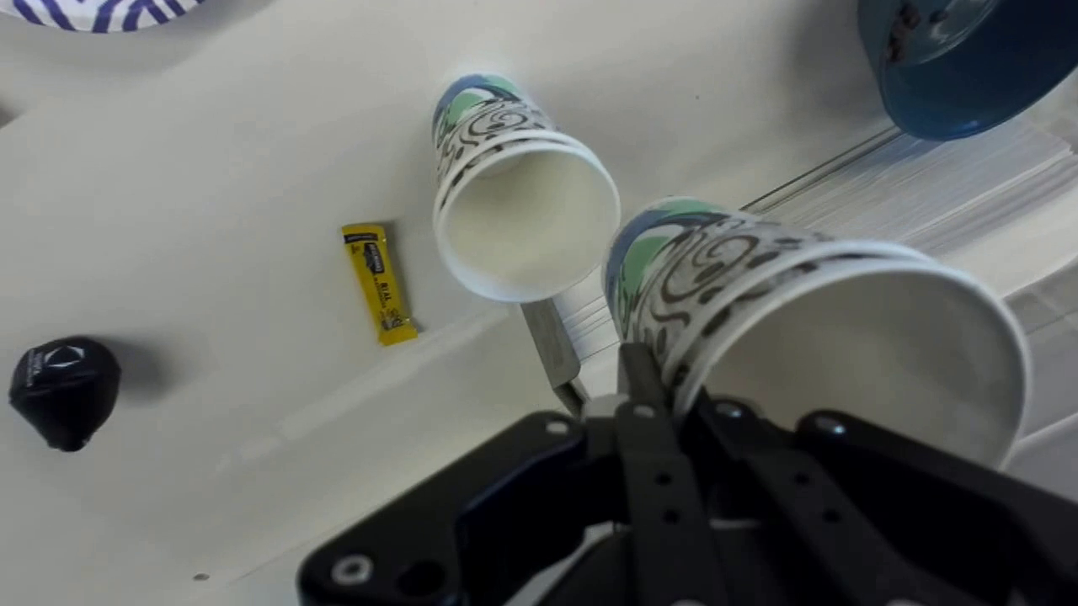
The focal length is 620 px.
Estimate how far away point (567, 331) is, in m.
0.434
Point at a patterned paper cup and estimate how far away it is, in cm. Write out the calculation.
Position in the image: (525, 200)
Edges: (446, 264), (561, 133)
Apparent size = √((561 − 446)² + (264 − 133)²) = 174 px
True size ≈ 8.3 cm
Distance from the camera = focal length × true size / apparent size = 620 × 8.3 / 174 = 29.6 cm
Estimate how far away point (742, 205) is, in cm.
49.3
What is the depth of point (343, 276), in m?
0.429
